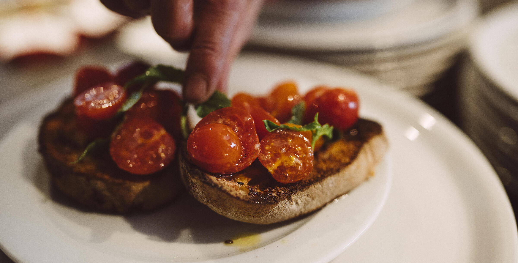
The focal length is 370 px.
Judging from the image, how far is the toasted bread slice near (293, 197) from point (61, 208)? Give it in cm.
around 13.0 cm

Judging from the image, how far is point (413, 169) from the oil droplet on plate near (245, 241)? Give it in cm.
around 12.6 cm

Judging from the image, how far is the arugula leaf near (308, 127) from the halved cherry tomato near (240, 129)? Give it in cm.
around 3.7 cm

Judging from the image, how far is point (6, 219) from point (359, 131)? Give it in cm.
around 20.3 cm

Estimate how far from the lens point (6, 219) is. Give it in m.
around 0.190 m

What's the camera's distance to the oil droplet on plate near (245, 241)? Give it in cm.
around 19.1 cm

